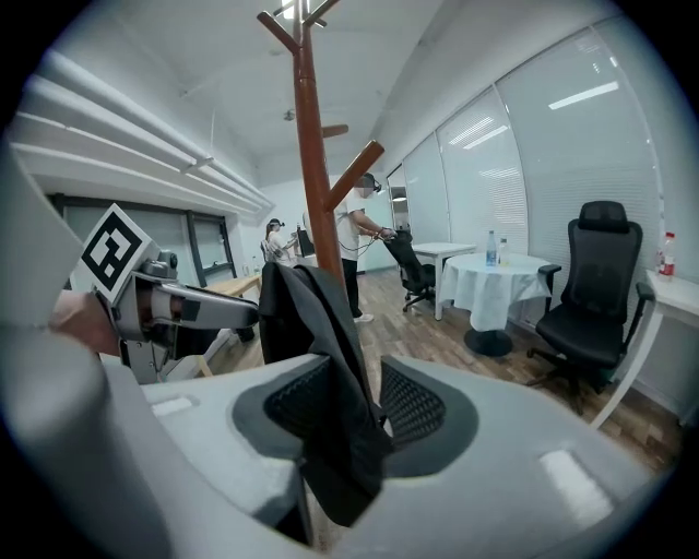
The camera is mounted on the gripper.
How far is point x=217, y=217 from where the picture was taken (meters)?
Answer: approx. 2.348 m
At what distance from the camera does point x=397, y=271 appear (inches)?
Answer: approx. 160.1 in
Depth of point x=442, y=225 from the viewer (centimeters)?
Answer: approx. 217.4 cm
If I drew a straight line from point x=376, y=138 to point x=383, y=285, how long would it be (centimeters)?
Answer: approx. 369.7 cm
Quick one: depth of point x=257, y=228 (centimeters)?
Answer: approx. 357.2 cm
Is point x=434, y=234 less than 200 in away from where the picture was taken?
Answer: yep
